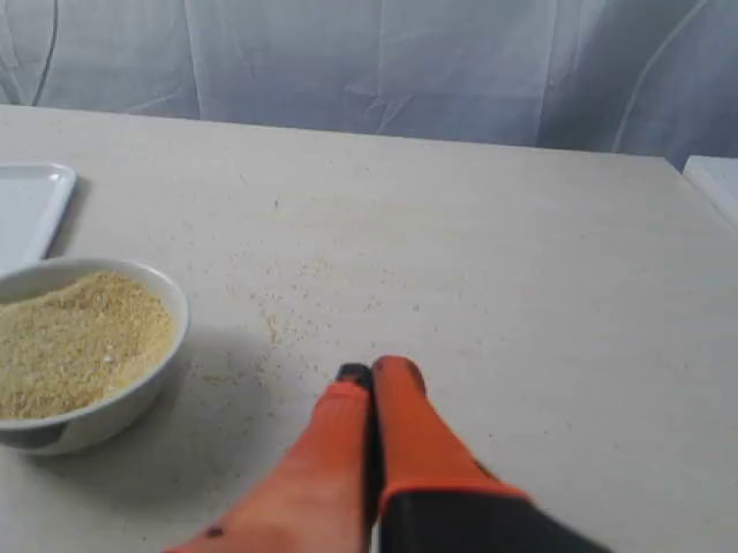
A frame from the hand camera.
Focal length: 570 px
Which is further off, the spot at pixel (140, 104) or the spot at pixel (444, 388)? Answer in a sentence.
=> My answer is the spot at pixel (140, 104).
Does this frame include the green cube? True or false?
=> False.
Give me the range from the camera to the spot at pixel (174, 325). (Unit: centimeters) No need to be exact. Answer in a sentence.
=> The spot at pixel (174, 325) sits about 32 cm away.
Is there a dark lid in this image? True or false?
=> False.
Find the bowl. Give the pixel, then the depth in centimeters. (Use 'N/A' if it's out of view.)
=> (138, 396), 29 cm
